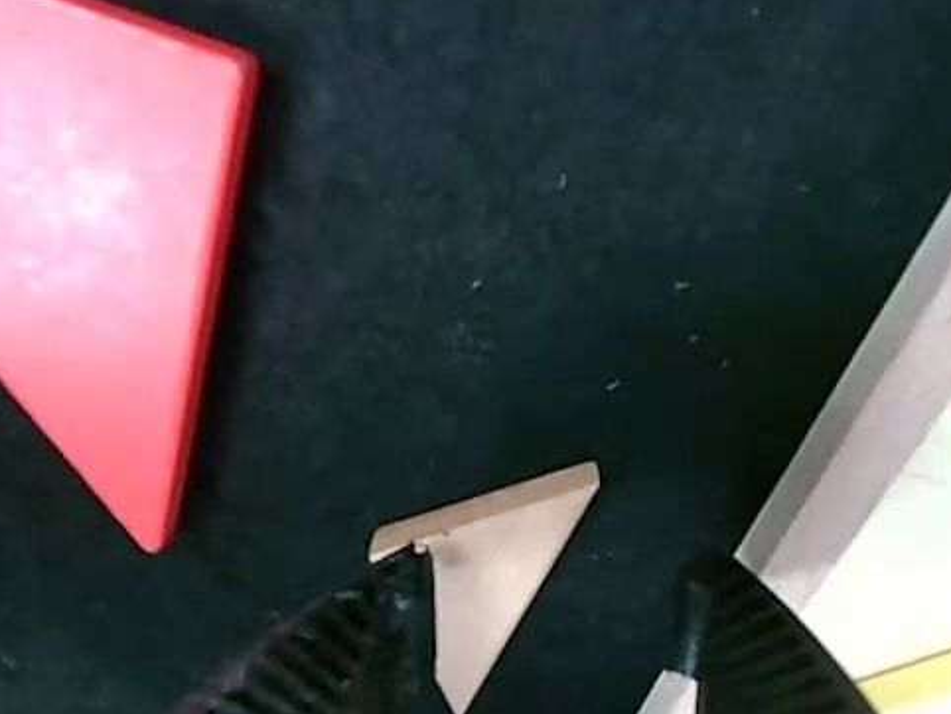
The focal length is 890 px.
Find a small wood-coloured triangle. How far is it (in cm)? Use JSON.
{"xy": [498, 567], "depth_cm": 13.7}
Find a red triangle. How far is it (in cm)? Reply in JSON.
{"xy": [52, 247], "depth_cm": 11.0}
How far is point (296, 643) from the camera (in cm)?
10.6
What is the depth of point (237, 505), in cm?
13.6
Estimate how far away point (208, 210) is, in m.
0.105
